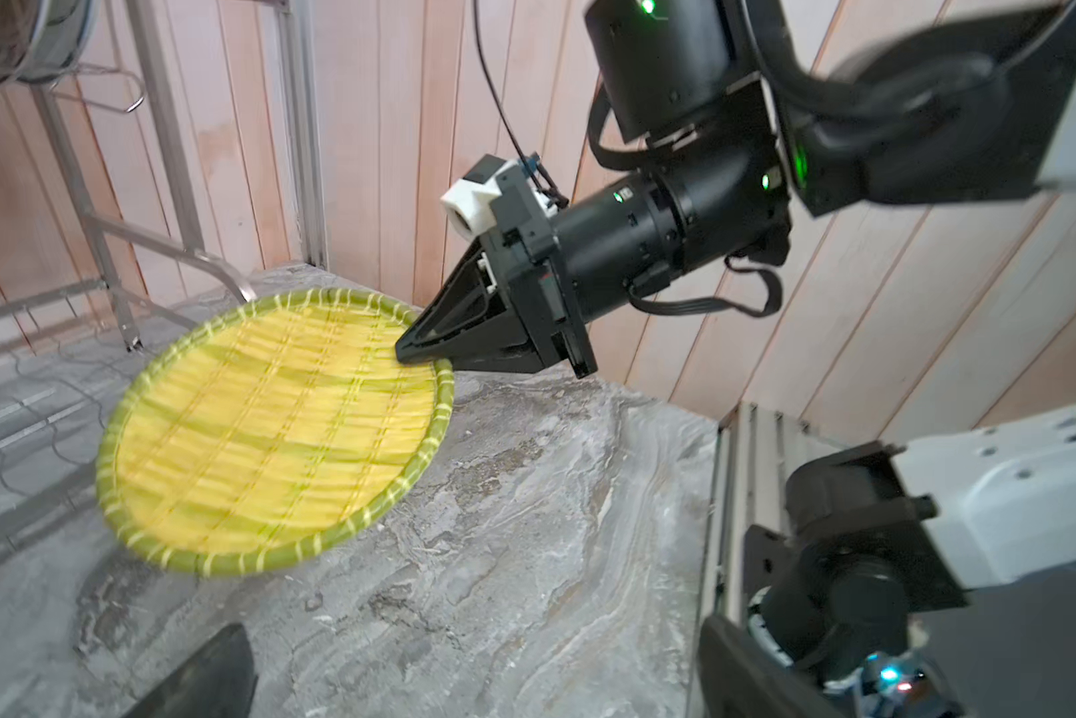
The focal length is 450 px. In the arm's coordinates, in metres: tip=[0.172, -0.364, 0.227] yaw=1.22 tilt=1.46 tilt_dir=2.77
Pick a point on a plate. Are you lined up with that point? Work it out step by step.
Plate: at (275, 432)
Going straight down, the gripper lands: below the picture
Offset right in the picture ≈ -0.094 m
Offset up in the picture ≈ 0.127 m
Picture right, in the arm's axes = (cos(yaw), sin(yaw)) = (cos(1.22), sin(1.22)) = (0.344, 0.939)
Picture up, in the arm's axes = (-sin(yaw), cos(yaw)) = (-0.939, 0.344)
Move = offset right · picture right + offset up · picture up = -0.094 · (0.344, 0.939) + 0.127 · (-0.939, 0.344) = (-0.152, -0.045) m
New position = tip + move = (0.172, -0.364) + (-0.152, -0.045) = (0.020, -0.409) m
Length of the move = √((-0.152)² + (-0.045)²) = 0.159 m
Lined up (within 0.02 m)? 0.159 ≥ 0.02, so no
